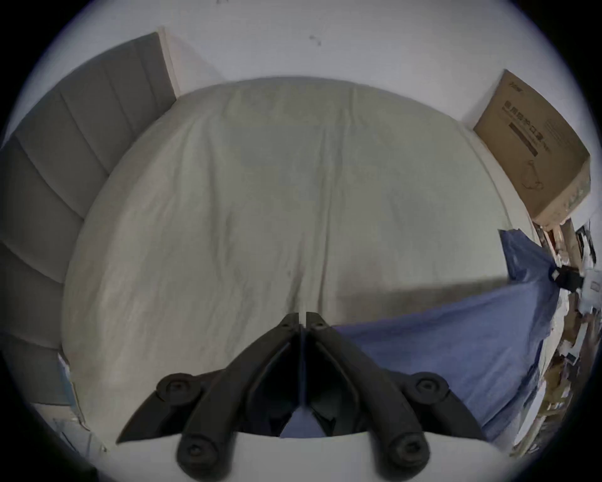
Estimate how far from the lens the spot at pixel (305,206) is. 8.8 inches
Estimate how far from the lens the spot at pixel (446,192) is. 10.2 inches
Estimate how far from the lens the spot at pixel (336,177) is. 9.8 inches
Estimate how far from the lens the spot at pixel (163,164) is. 10.2 inches
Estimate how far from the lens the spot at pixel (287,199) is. 8.9 inches
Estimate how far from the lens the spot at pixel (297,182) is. 9.4 inches
